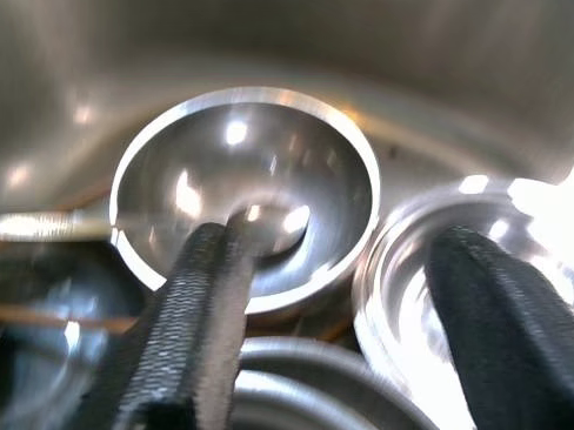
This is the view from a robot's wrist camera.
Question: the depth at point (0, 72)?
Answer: 29.1 cm

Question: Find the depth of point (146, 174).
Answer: 28.9 cm

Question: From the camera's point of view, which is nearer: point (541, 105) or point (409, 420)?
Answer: Point (409, 420)

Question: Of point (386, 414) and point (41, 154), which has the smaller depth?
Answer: Point (386, 414)

